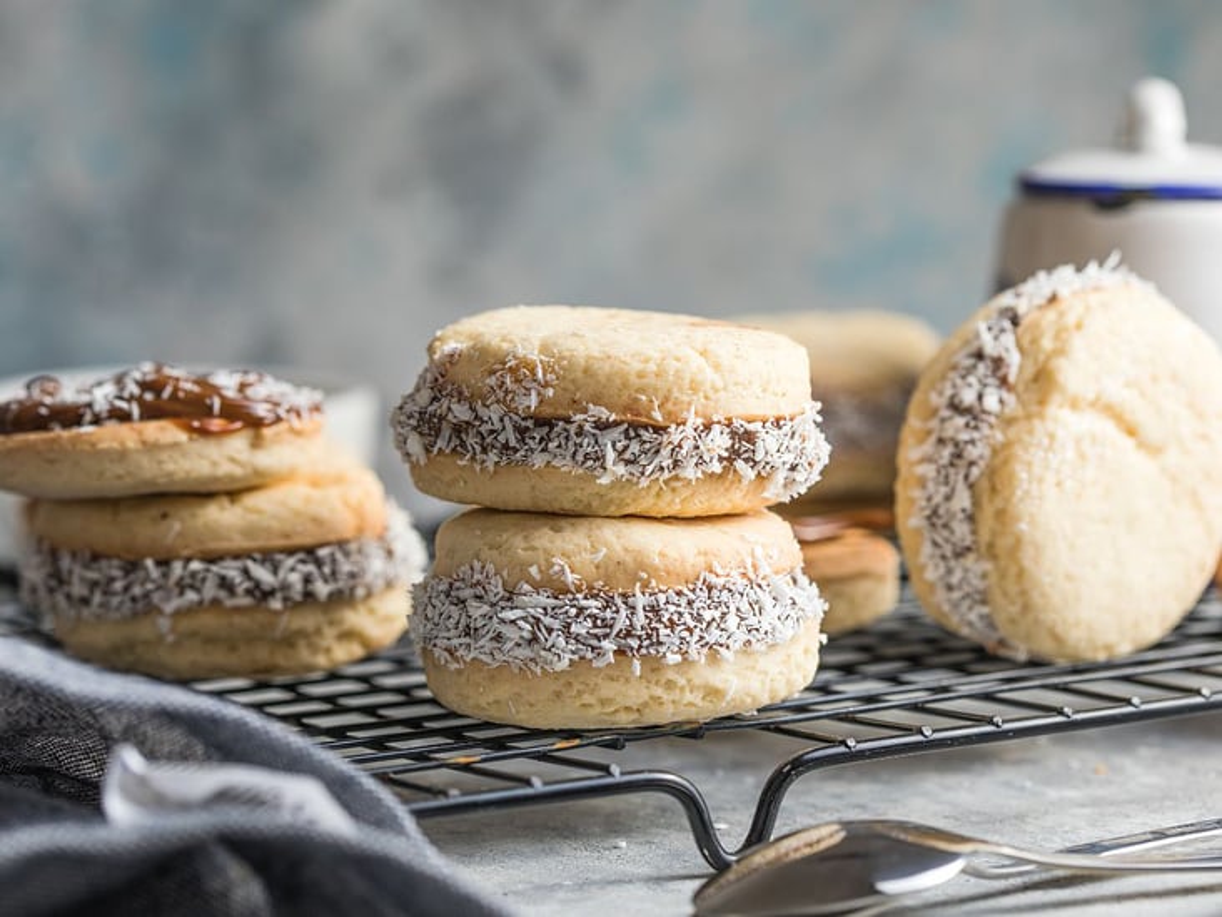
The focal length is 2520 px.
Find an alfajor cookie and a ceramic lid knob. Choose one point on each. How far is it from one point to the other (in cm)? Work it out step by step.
Alfajor cookie: pixel (610, 413), depth ~ 37.4 cm
Ceramic lid knob: pixel (1156, 119), depth ~ 49.2 cm
Offset across the image ~ 12.2 cm
Depth offset = 49.2 - 37.4 = 11.8 cm
Distance = sqrt(offset across the image**2 + depth offset**2) = sqrt(12.2**2 + 11.8**2) = 17.0 cm
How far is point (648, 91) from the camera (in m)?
0.665
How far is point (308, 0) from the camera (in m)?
0.634
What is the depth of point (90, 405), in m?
0.414
